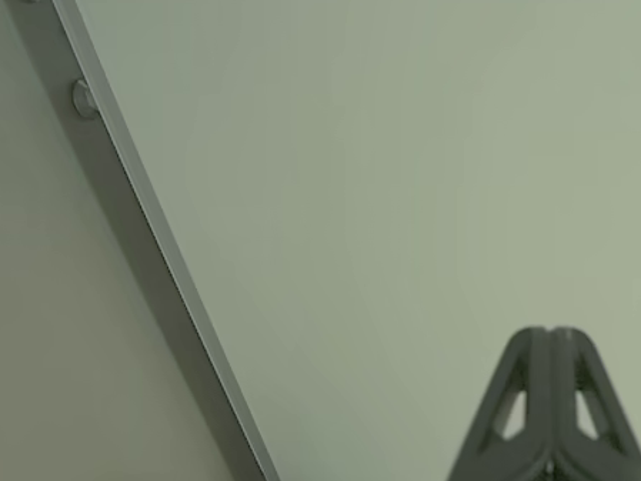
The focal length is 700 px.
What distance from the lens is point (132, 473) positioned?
0.80 meters

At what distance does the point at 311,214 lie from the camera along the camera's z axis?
0.69 m

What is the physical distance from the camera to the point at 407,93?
0.60m

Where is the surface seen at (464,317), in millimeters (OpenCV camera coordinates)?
(144, 76, 697)

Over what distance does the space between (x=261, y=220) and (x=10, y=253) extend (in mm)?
207

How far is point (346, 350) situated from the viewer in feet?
2.53

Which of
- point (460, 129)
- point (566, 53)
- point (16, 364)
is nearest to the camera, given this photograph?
point (566, 53)

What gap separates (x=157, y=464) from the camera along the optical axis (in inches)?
33.13

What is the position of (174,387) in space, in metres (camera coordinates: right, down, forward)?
(-0.161, 0.171, 0.879)

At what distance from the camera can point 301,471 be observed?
90.8 centimetres

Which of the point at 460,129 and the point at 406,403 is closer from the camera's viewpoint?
the point at 460,129

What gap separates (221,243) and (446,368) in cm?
25.9

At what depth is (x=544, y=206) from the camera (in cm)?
60.3

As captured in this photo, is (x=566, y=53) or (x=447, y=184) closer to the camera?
(x=566, y=53)

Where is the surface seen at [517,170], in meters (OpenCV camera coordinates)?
(0.169, -0.063, 0.595)

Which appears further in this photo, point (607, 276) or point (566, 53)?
point (607, 276)

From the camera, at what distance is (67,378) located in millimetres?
735

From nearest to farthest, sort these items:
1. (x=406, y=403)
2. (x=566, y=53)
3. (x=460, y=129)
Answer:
(x=566, y=53) → (x=460, y=129) → (x=406, y=403)

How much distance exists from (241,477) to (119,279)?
347 mm

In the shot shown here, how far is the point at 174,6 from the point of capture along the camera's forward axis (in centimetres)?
62.9

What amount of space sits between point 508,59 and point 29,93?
0.43 metres

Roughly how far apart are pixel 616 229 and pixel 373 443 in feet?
1.34

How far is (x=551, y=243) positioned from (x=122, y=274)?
45.1cm
